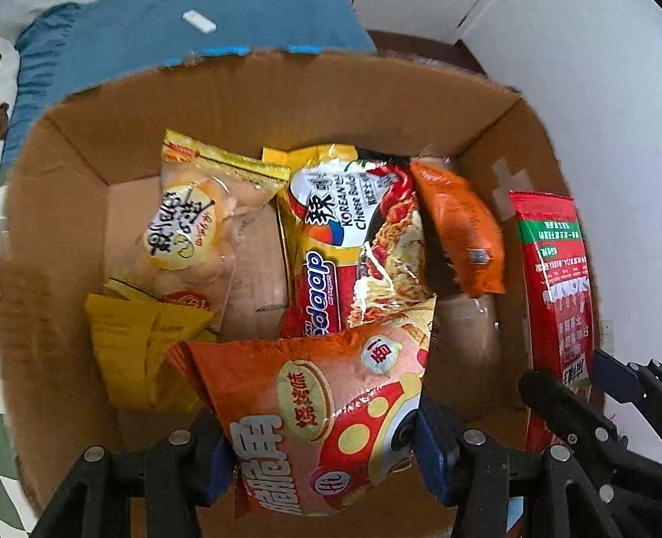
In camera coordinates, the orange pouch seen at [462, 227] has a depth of 8.0 in.
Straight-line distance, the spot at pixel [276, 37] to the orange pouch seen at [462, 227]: 33.8 in.
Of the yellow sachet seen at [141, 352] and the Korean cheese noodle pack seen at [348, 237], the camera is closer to the yellow sachet.
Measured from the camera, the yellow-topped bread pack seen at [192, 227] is 6.7 in away.
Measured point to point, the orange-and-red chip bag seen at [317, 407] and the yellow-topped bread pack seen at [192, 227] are 5.4 in apart.
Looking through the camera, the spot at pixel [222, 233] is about 7.2 in away.
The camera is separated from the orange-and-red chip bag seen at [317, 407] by 3.1 in.
